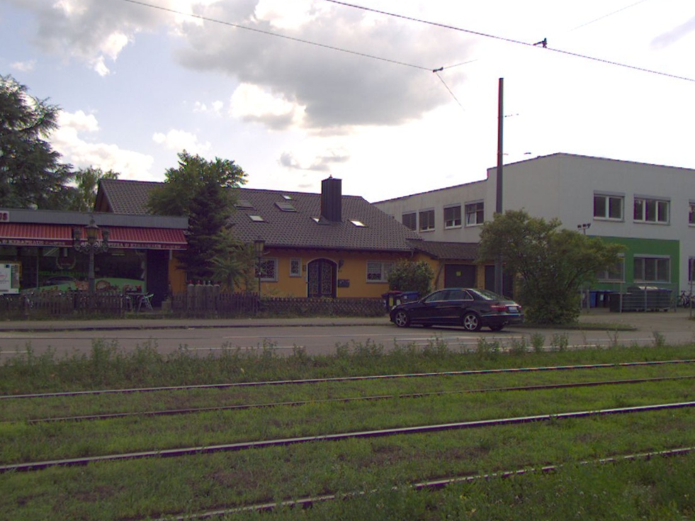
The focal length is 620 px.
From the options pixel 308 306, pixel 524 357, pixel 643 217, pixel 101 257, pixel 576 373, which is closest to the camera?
pixel 576 373

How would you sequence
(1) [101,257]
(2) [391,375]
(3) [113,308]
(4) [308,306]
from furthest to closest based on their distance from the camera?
(1) [101,257] → (4) [308,306] → (3) [113,308] → (2) [391,375]

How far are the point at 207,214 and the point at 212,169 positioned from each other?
2.30 m

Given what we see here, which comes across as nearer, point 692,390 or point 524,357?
point 692,390

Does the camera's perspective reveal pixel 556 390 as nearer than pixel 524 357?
Yes

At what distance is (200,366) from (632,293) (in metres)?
33.5

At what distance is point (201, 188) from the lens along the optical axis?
91.9ft

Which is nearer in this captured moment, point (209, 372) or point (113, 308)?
point (209, 372)

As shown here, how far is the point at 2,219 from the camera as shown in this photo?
946 inches

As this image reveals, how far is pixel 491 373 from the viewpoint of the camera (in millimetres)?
10143

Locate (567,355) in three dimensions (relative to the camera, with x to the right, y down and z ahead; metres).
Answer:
(4.21, 1.78, 12.66)

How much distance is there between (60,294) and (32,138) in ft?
127

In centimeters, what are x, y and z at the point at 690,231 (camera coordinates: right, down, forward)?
(2361, -193, 4659)

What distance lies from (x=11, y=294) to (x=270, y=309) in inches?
397

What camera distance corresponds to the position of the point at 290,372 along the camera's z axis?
9.41 metres

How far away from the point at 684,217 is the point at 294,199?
27286 millimetres

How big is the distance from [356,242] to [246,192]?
9.29 m

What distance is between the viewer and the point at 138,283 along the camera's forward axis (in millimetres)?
27508

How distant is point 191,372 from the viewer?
8.79 metres

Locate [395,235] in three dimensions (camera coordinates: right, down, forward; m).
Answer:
(2.73, -1.44, 38.17)

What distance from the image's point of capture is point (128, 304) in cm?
2404

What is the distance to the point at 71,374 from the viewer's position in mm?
8225

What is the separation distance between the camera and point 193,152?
29.1 meters
